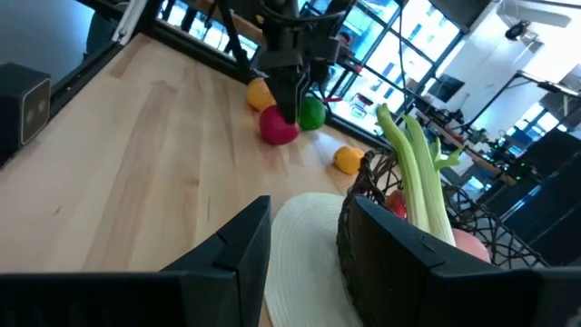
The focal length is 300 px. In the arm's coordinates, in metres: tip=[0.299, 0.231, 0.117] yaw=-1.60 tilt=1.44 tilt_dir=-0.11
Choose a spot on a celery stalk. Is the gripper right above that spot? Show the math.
Celery stalk: at (394, 133)
Spot straight below the gripper: below the image
Gap right in the image ≈ 0.157 m
Gap up in the image ≈ 0.278 m
Image right, in the arm's axes = (cos(yaw), sin(yaw)) = (cos(-1.60), sin(-1.60)) = (-0.029, -1.000)
Image up, in the arm's axes = (-sin(yaw), cos(yaw)) = (1.000, -0.029)
Move = gap right × image right + gap up × image up = 0.157 × (-0.029, -1.000) + 0.278 × (1.000, -0.029) = (0.273, -0.165) m
Goal = tip + move = (0.299, 0.231) + (0.273, -0.165) = (0.572, 0.066) m
Length of the move = √(0.273² + (-0.165)²) = 0.319 m
Lined up (within 0.02 m)? 0.319 ≥ 0.02, so no
